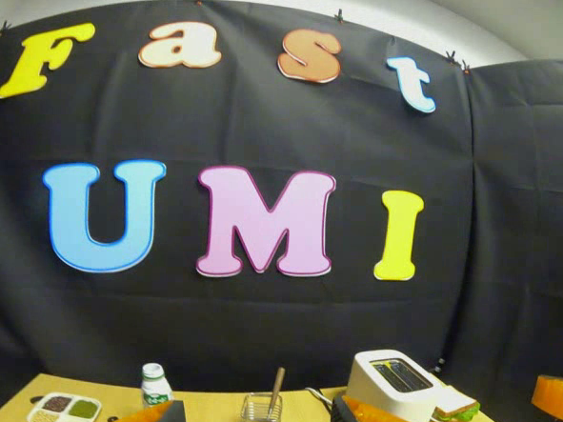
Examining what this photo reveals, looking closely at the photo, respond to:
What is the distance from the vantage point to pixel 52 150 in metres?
0.670

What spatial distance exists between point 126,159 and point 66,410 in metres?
0.724

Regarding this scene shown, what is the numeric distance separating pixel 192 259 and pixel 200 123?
1.374 feet

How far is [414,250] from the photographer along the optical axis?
0.917 meters

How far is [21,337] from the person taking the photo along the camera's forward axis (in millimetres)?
564

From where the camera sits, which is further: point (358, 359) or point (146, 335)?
point (146, 335)

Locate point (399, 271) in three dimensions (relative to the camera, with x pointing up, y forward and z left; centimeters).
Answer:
(-20.0, 89.6, -37.6)

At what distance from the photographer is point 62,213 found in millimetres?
660

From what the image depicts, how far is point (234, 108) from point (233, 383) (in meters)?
0.895

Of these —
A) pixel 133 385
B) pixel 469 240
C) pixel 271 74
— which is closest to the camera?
pixel 133 385

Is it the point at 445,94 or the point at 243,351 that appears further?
the point at 445,94

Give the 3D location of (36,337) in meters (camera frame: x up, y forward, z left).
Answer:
(-0.368, 0.582, 0.692)

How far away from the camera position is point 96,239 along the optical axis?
2.252ft

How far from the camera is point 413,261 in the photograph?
0.913 m

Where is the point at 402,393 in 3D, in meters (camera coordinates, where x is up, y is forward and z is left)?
(-0.339, 0.403, -0.218)

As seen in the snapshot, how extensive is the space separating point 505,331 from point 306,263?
79.7 cm

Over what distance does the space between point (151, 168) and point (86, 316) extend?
1.591 feet

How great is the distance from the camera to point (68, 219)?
0.662 metres

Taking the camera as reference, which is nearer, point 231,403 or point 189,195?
point 231,403

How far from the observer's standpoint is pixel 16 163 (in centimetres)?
63.1

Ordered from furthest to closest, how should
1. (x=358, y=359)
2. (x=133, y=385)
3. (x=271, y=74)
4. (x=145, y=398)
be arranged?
(x=271, y=74) > (x=133, y=385) > (x=358, y=359) > (x=145, y=398)

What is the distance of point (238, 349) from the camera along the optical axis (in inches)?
29.59

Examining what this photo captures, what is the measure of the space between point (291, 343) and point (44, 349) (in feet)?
2.413
